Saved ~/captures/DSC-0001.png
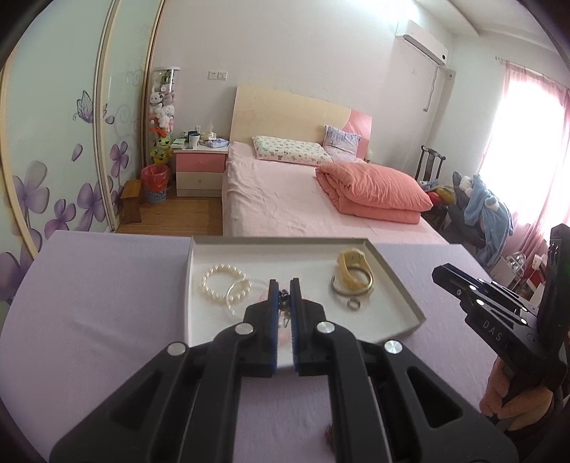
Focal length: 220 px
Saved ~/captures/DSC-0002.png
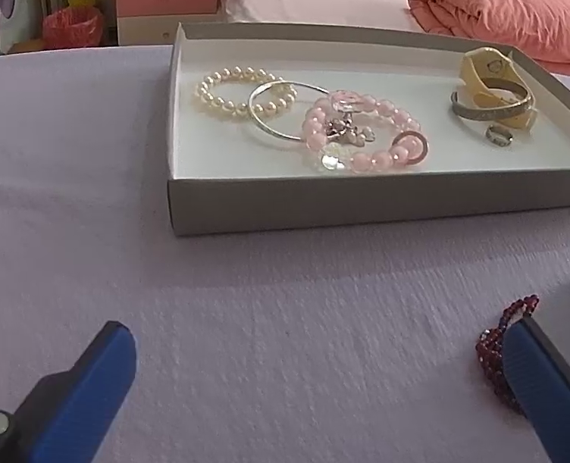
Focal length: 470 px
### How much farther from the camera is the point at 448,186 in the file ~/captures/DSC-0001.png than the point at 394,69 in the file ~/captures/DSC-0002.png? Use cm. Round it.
145 cm

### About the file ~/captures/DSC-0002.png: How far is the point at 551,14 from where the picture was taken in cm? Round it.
105 cm

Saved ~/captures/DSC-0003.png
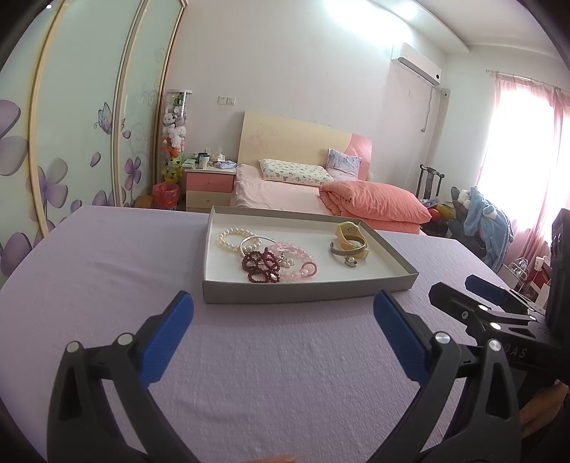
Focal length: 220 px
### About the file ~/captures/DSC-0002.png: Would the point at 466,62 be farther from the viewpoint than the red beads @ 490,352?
yes

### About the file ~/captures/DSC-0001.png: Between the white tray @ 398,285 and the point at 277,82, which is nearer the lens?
the white tray @ 398,285

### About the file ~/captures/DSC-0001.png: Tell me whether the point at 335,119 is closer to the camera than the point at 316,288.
no

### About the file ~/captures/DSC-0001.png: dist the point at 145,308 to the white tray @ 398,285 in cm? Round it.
39 cm

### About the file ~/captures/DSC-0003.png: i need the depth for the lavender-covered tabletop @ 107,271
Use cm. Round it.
23 cm

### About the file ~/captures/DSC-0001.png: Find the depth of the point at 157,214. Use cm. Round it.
155 cm

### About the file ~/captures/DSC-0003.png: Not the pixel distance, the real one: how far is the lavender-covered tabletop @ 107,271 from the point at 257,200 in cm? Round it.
121 cm

